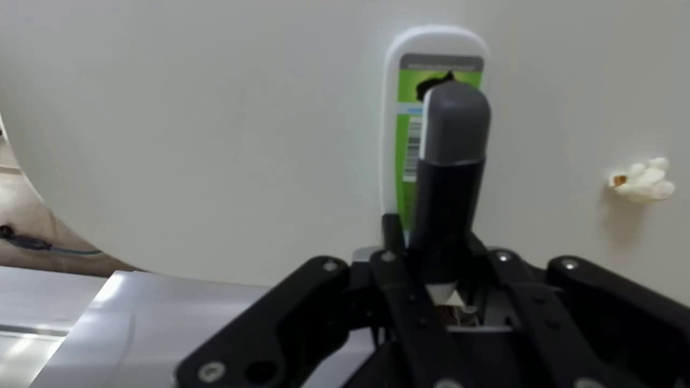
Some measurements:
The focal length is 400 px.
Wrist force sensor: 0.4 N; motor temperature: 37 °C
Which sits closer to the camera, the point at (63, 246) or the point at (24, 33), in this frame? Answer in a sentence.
The point at (24, 33) is nearer.
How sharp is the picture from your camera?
Somewhat soft and blurry.
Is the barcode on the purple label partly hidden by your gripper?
The label with the barcode is green, not purple, and your gripper does hide part of it.
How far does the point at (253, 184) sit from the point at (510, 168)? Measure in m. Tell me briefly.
Around 0.128 metres.
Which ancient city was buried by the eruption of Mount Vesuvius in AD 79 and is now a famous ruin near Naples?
Pompeii
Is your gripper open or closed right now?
It looks closed.
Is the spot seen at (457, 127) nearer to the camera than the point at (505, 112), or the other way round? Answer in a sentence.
The spot seen at (457, 127) is closest.
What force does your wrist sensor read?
My wrist force sensor reads 0.4 N.
